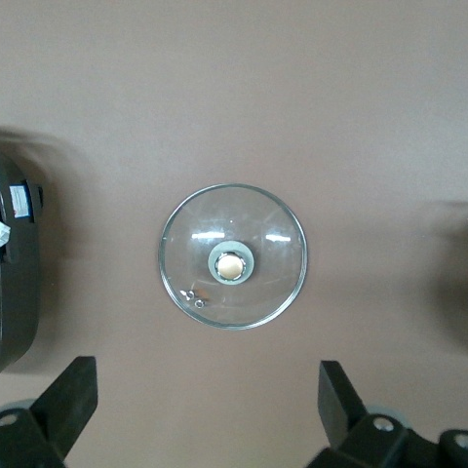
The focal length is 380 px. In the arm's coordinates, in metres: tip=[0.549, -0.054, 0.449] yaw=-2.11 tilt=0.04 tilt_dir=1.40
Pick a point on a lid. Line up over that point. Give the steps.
Lid: at (232, 244)
Where the gripper would land: (236, 251)
Gap right in the image ≈ -0.007 m
Gap up in the image ≈ 0.008 m
Image right, in the arm's axes = (cos(yaw), sin(yaw)) = (cos(-2.11), sin(-2.11)) = (-0.513, -0.858)
Image up, in the arm's axes = (-sin(yaw), cos(yaw)) = (0.858, -0.513)
Move = gap right × image right + gap up × image up = -0.007 × (-0.513, -0.858) + 0.008 × (0.858, -0.513) = (0.010, 0.002) m
Goal = tip + move = (0.549, -0.054) + (0.010, 0.002) = (0.559, -0.052) m
Length of the move = √(0.010² + 0.002²) = 0.010 m
Lined up before moving (within 0.02 m)? 0.010 < 0.02, so yes
